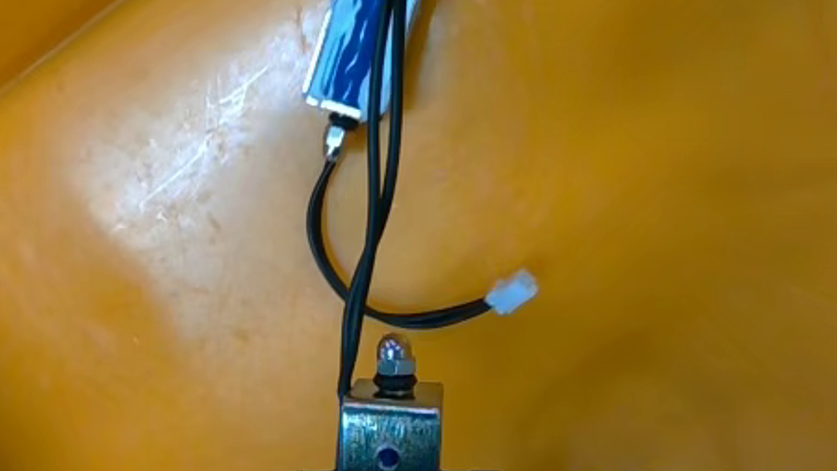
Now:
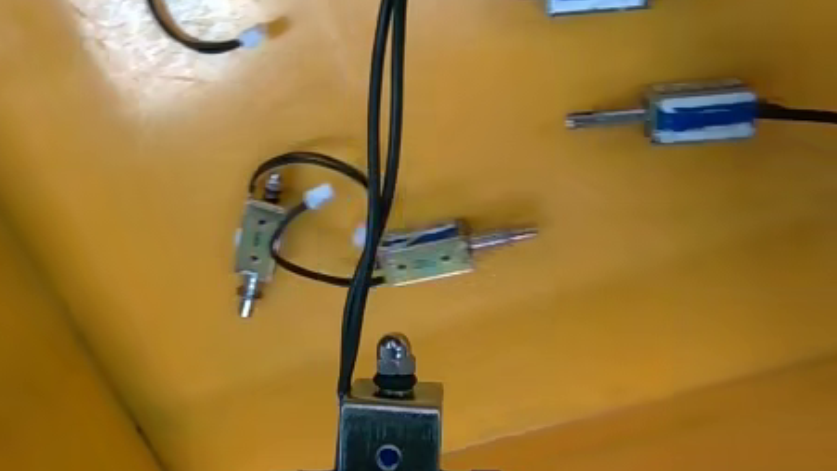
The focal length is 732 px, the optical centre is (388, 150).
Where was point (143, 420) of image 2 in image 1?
out of view
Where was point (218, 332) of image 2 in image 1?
out of view
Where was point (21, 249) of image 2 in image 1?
out of view
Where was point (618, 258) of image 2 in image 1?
out of view
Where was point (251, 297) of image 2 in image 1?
out of view
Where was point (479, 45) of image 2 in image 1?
out of view
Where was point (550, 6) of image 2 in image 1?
out of view
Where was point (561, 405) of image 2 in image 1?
out of view
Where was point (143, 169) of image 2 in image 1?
out of view
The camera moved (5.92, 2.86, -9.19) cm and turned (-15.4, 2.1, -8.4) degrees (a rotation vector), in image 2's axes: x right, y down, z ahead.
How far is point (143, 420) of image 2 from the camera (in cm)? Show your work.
In image 1: out of view, so can't triangulate
Estimated depth ≈ 30.8 cm
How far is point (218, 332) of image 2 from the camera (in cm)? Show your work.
In image 1: out of view, so can't triangulate
Estimated depth ≈ 28.6 cm
